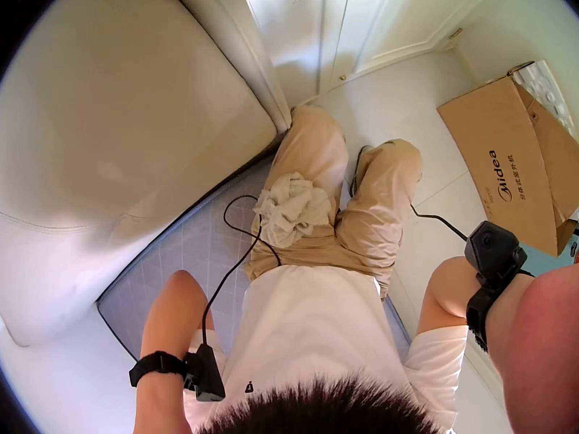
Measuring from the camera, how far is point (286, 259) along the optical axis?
0.546m

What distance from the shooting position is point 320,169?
0.505 meters

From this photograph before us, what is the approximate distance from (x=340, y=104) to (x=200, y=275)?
3.201ft

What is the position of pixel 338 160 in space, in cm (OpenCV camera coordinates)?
(11.9, -13.8, 52.1)

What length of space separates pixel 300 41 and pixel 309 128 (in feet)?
0.915

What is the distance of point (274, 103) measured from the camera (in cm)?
36.9

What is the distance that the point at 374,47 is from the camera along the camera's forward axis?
61.7 centimetres

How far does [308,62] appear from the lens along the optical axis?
59.7 cm

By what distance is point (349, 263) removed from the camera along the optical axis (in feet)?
1.790

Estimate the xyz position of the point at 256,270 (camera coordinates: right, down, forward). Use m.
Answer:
(-0.088, 0.139, 0.566)

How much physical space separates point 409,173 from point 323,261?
314mm

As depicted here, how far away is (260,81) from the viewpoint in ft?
0.914

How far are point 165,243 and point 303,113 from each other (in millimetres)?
633

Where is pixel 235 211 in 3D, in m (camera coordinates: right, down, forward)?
(-0.167, -0.016, 0.681)

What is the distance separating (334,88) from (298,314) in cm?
98.6

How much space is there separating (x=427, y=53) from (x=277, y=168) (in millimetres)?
999

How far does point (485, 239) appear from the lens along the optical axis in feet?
0.305

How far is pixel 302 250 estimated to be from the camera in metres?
0.549
